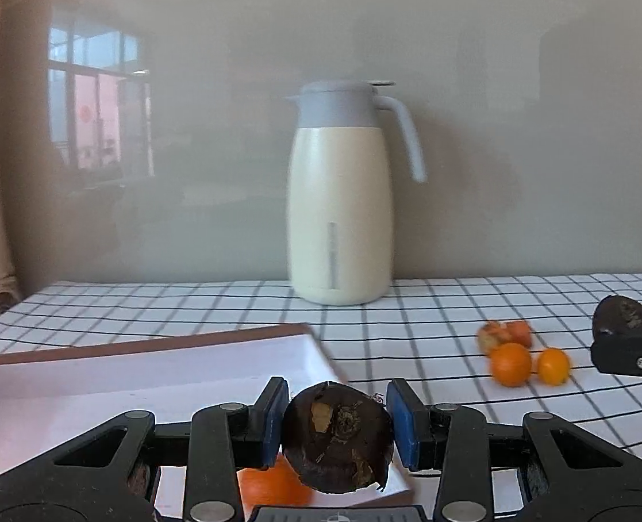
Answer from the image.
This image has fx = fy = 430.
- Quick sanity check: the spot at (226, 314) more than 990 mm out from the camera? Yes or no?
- no
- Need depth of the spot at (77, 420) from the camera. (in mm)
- 296 mm
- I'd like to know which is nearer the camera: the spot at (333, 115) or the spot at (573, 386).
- the spot at (573, 386)
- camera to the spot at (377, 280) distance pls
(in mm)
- 539 mm
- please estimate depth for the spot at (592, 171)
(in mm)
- 583 mm
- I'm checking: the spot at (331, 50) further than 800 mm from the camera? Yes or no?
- no
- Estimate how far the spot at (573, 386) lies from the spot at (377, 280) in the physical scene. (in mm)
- 276 mm
